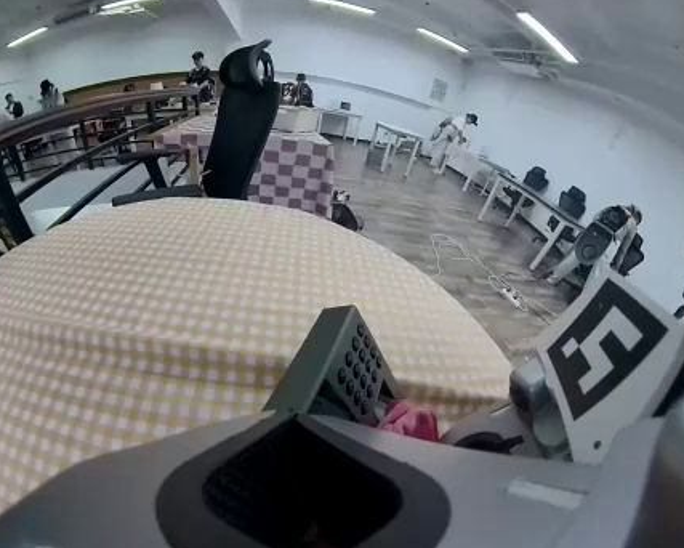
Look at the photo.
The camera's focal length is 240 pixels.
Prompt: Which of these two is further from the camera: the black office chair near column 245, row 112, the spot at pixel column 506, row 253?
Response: That would be the spot at pixel column 506, row 253.

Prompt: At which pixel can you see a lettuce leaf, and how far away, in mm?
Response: I can't see the lettuce leaf here.

